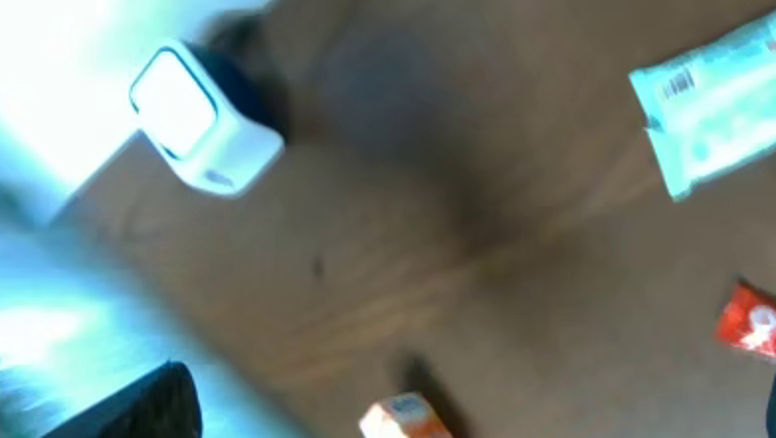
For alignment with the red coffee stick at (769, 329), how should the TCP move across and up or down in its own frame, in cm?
16.5 cm right, then 15.4 cm down

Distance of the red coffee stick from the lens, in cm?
35.7 cm

